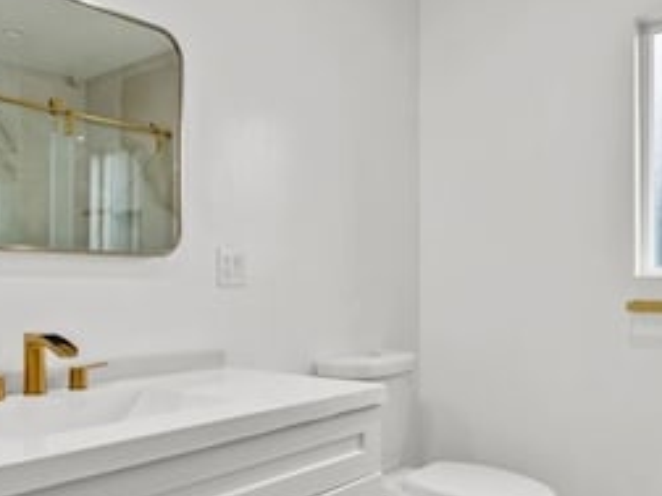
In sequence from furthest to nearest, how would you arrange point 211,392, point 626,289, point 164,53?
1. point 626,289
2. point 164,53
3. point 211,392

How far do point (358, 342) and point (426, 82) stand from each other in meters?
1.06

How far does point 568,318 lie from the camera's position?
247cm

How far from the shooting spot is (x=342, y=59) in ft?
8.02

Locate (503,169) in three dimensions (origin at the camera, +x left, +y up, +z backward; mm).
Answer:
(-599, 274, -2622)

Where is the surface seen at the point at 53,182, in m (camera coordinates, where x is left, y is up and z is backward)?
(0.62, 0.14, -1.54)

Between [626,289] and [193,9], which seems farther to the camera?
[626,289]

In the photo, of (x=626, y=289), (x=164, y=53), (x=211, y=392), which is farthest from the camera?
(x=626, y=289)

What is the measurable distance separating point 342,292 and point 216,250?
1.96ft

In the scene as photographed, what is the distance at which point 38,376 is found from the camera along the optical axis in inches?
54.4

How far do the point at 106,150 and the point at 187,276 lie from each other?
15.3 inches

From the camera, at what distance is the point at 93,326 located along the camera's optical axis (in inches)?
62.8

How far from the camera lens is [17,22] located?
1475mm

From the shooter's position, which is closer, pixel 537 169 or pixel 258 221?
pixel 258 221

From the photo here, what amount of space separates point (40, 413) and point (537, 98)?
6.45ft

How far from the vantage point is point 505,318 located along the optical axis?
2.59 meters

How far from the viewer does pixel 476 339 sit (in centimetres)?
265

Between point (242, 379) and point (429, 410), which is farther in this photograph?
point (429, 410)

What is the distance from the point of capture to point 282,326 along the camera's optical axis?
212 centimetres

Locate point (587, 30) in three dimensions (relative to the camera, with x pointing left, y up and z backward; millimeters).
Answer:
(-837, 717, -2491)

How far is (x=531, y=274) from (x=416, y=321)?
475mm

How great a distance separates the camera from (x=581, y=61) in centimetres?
249

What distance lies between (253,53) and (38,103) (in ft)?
2.44
